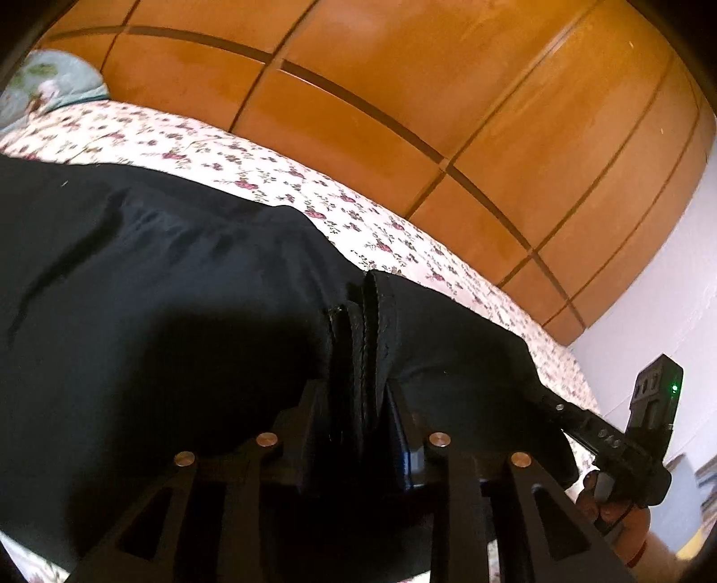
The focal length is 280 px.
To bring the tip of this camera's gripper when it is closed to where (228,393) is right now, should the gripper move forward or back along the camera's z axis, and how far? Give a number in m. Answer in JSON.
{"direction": "back", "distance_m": 0.022}

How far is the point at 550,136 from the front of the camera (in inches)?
16.18

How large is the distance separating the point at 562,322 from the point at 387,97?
104.4cm

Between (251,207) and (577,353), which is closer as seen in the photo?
(251,207)

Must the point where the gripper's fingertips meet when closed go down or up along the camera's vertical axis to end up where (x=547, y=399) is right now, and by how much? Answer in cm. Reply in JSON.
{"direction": "down", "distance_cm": 4.0}

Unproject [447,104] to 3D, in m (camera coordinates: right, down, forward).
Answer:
(0.177, -0.390, 0.386)

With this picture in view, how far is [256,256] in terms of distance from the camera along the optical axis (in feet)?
0.534

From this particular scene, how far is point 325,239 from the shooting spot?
8.22 inches

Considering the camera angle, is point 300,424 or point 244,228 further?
point 244,228

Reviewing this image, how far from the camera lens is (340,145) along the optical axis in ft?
1.453

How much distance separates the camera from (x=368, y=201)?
1.563ft

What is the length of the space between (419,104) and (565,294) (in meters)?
0.823

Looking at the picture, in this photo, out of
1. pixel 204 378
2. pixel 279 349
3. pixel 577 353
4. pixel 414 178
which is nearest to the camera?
pixel 204 378

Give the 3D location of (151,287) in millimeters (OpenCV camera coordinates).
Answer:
(-102, -13, 112)

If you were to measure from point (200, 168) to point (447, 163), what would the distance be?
0.452m

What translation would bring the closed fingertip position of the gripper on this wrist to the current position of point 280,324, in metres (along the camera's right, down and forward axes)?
(-0.039, -0.028, 0.014)

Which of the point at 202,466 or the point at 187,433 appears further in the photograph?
the point at 187,433

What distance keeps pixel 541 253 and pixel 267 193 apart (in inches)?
29.19

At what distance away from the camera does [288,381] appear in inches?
5.03

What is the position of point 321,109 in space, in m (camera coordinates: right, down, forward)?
(-0.055, -0.359, 0.389)

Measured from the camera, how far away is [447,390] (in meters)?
0.183

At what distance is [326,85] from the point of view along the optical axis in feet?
1.175

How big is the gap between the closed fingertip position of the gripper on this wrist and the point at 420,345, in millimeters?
73

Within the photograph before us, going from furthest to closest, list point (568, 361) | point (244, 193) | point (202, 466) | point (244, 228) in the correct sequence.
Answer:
point (568, 361) > point (244, 193) > point (244, 228) > point (202, 466)

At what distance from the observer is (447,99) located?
0.379 meters

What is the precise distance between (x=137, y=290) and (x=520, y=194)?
2.327 ft

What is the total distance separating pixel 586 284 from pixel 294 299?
1102mm
